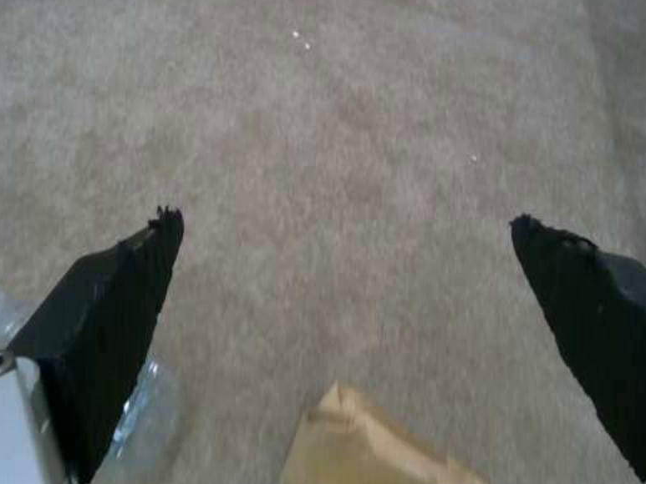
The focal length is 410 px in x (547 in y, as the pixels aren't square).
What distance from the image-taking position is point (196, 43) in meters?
0.538

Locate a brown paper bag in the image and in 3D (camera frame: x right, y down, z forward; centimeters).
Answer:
(375,447), at (3.4, 10.1, 26.7)

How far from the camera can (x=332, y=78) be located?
52.0cm

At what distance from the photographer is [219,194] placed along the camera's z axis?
1.341 feet

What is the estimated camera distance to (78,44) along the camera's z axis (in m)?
0.518

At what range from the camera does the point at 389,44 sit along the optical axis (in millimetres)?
570

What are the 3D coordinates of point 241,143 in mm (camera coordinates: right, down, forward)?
(-90, -83, 448)

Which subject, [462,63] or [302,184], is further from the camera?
[462,63]

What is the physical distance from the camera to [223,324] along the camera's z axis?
0.339 metres

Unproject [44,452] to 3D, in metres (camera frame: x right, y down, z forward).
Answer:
(-0.046, 0.026, 0.066)

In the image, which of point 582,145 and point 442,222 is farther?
point 582,145

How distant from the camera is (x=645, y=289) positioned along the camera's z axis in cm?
8.4

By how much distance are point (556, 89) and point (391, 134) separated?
0.253 metres

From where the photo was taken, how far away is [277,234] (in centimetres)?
38.9

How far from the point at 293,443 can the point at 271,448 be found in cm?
2.1

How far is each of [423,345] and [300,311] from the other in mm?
106

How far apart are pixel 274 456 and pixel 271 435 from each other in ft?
0.039

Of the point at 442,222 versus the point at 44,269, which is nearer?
the point at 44,269
